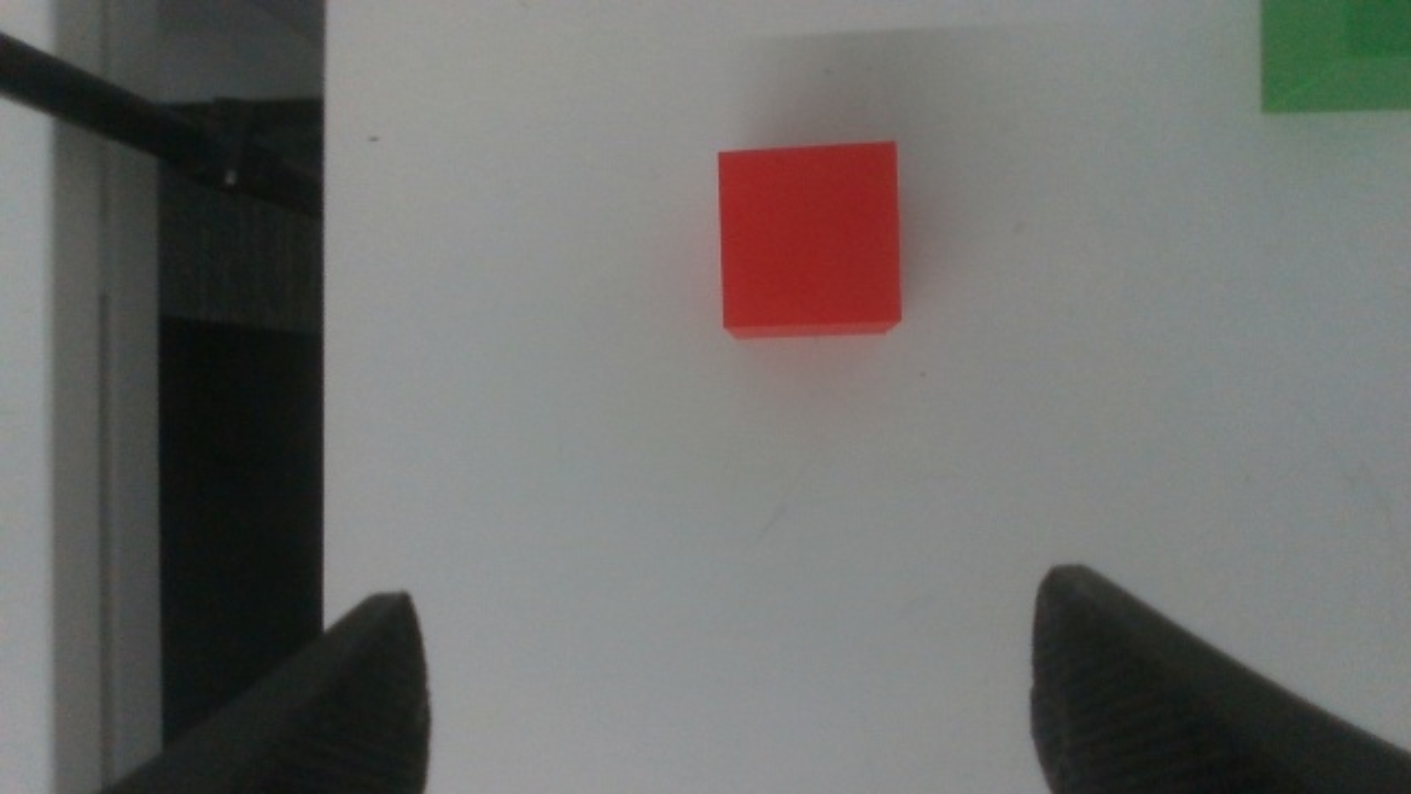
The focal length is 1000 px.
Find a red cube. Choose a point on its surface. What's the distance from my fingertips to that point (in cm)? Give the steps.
Where the fingertips would meet: at (739, 657), depth ~ 11.9 cm
Red cube: at (814, 239), depth ~ 27.1 cm
Forward = object depth - fingertip depth = 27.1 - 11.9 = 15.2 cm
Right of the fingertips ~ 2.6 cm
Down from the fingertips ~ -7.4 cm
Total distance = sqrt(forward**2 + right**2 + down**2) = sqrt(15.2**2 + 2.6**2 + (-7.4)**2) = 17.1 cm
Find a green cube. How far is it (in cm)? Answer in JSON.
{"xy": [1334, 56], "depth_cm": 27.2}
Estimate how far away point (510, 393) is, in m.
0.338
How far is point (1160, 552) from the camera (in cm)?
31.2
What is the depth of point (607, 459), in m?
0.333
